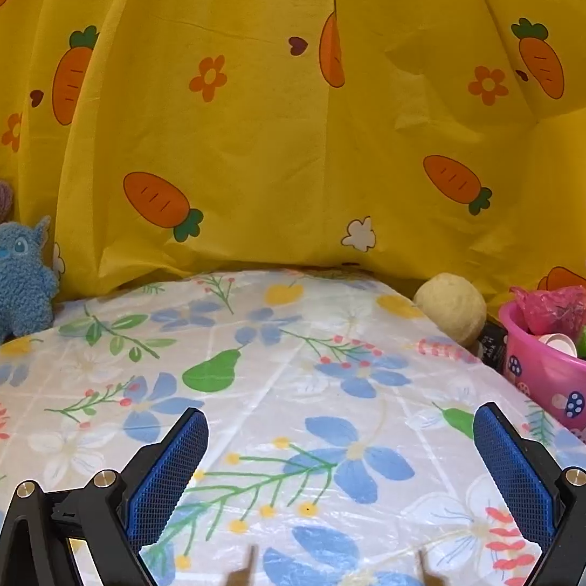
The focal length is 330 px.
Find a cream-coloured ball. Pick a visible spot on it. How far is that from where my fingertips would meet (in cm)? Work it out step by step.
Where the fingertips would meet: pixel (340, 405), depth ~ 13.1 cm
Cream-coloured ball: pixel (449, 308), depth ~ 54.8 cm
Ahead = object depth - fingertip depth = 54.8 - 13.1 = 41.7 cm
Right of the fingertips ~ 18.9 cm
Down from the fingertips ~ -5.5 cm
Total distance = sqrt(ahead**2 + right**2 + down**2) = sqrt(41.7**2 + 18.9**2 + (-5.5)**2) = 46.1 cm
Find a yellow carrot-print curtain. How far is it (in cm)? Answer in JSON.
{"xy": [345, 137], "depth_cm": 44.0}
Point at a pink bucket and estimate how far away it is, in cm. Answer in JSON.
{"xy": [571, 385], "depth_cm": 28.5}
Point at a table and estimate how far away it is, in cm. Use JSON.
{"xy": [290, 385], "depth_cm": 33.8}
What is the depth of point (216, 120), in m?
0.42
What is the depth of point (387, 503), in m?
0.21
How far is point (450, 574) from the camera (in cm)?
15.8
